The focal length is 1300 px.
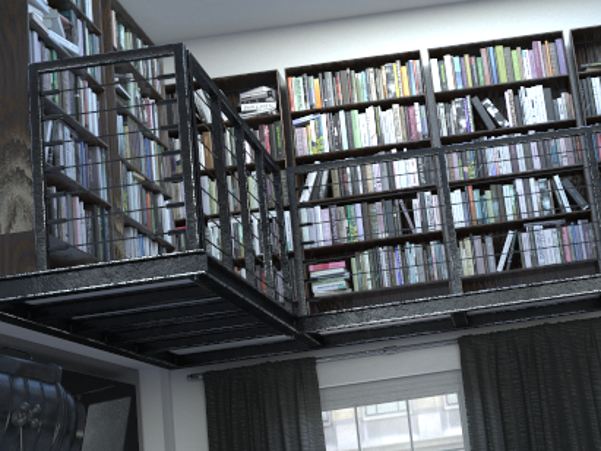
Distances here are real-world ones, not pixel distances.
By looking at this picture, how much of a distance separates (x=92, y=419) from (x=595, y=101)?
481 centimetres

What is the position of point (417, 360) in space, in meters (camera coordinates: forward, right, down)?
(7.94, 0.71, 0.82)

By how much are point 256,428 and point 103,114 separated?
2449 millimetres

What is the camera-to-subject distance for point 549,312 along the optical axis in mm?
7808

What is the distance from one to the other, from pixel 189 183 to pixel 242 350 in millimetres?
3153

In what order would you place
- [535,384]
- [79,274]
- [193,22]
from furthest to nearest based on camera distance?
[193,22] → [535,384] → [79,274]

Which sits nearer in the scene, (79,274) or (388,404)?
(79,274)

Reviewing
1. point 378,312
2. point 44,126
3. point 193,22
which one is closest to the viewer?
point 44,126

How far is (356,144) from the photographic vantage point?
7.97 metres

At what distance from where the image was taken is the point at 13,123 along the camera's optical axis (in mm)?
5281

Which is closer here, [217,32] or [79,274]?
[79,274]

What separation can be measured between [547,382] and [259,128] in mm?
2340

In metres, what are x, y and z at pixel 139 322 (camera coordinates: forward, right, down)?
(6.16, -0.73, 0.44)

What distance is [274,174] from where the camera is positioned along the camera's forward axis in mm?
7247

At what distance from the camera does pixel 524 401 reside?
770cm

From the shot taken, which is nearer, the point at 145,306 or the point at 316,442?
the point at 145,306

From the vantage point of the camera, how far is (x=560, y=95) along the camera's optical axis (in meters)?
8.08

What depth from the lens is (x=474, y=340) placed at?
7.81 metres

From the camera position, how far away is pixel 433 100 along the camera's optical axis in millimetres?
8216

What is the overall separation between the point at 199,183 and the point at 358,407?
130 inches

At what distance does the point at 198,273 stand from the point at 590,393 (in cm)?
347

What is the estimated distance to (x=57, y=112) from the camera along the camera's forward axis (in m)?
5.67

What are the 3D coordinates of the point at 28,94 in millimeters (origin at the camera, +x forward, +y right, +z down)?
(5298, -1070, -525)
